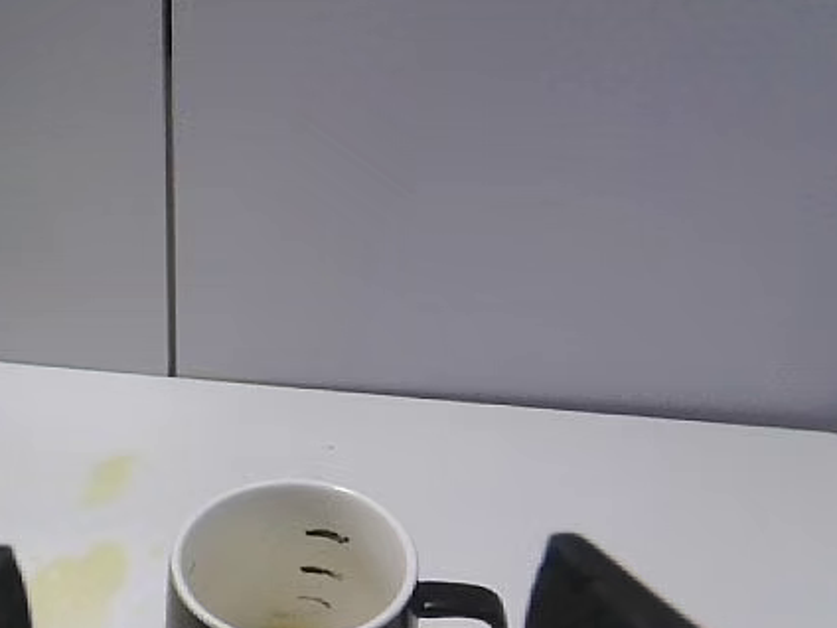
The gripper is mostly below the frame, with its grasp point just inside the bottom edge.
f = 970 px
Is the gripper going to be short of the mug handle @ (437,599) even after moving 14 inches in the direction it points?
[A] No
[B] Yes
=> [A] No
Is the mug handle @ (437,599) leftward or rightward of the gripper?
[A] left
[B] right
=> [B] right
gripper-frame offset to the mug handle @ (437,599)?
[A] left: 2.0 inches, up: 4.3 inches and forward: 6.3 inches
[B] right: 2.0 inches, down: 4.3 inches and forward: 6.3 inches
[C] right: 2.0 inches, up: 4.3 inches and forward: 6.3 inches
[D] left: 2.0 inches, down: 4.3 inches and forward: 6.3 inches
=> [B] right: 2.0 inches, down: 4.3 inches and forward: 6.3 inches
